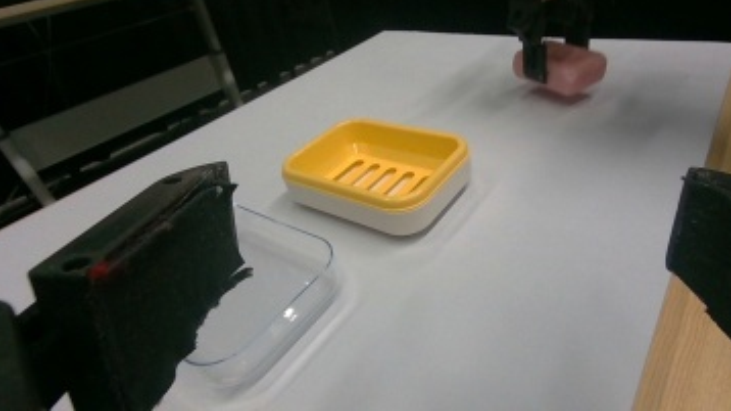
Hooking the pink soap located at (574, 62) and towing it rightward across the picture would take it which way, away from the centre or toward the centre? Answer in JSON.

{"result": "away from the centre"}

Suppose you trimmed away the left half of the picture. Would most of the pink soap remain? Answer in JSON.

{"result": "yes"}

